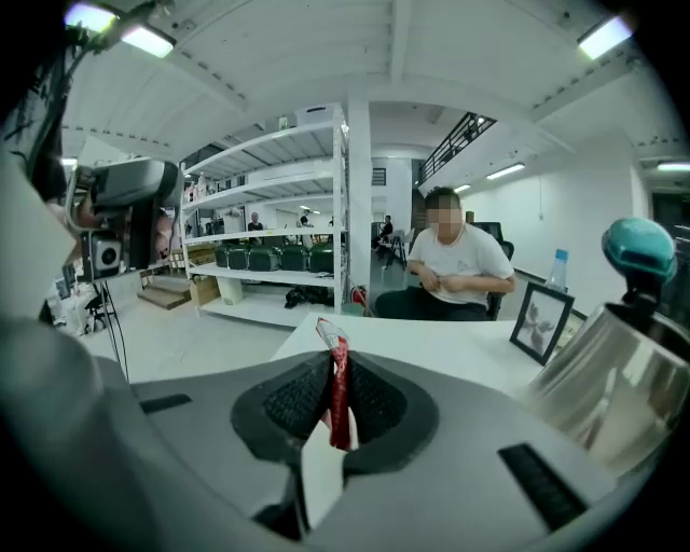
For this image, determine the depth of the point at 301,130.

1.04 m.

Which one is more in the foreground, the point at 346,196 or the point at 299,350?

The point at 299,350.

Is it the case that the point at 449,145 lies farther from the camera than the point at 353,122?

Yep.

